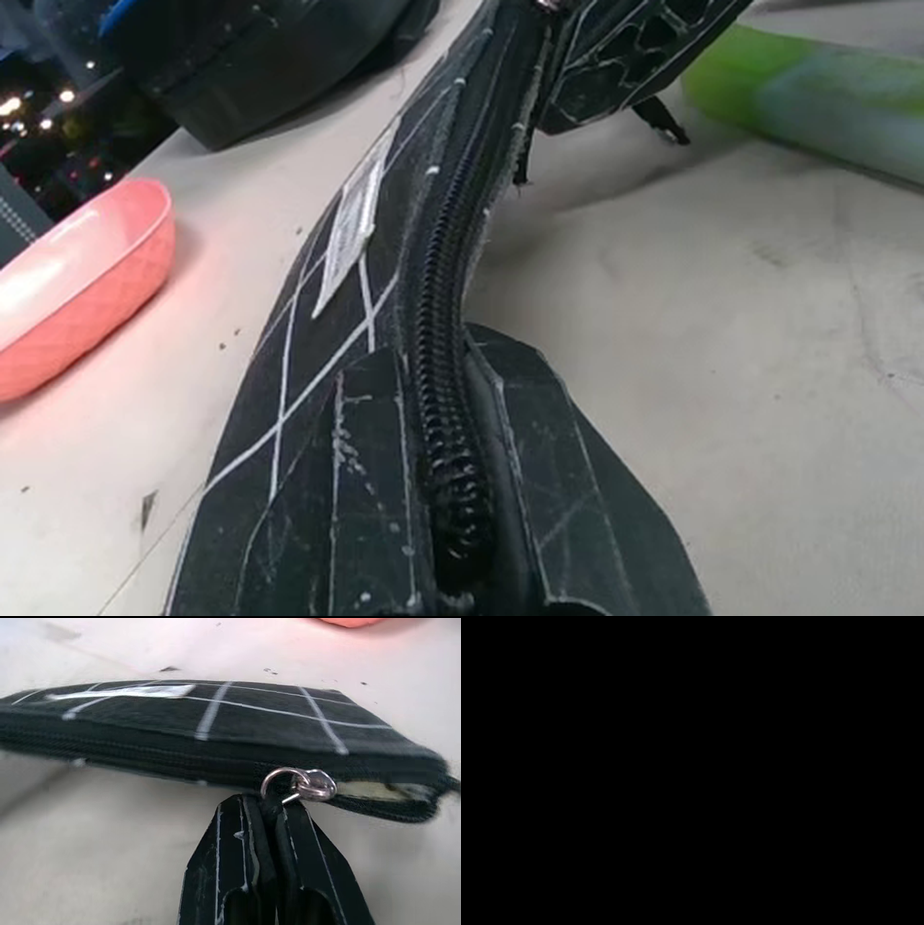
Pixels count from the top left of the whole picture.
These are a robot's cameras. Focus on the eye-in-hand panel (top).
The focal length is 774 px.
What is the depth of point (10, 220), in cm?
76.5
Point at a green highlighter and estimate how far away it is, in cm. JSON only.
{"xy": [849, 101], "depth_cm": 16.8}
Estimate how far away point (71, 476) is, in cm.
27.2
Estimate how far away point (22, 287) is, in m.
0.430
